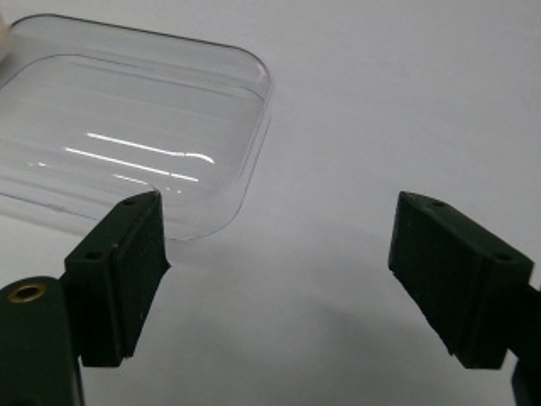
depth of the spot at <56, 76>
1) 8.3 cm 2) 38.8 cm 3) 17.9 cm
3)
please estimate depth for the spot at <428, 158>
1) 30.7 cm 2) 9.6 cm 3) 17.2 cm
3)
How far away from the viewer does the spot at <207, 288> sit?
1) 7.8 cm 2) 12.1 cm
2)
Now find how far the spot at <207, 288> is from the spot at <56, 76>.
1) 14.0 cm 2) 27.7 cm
1)
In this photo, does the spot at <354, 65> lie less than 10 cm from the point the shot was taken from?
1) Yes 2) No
2)
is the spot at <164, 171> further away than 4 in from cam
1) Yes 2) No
1)
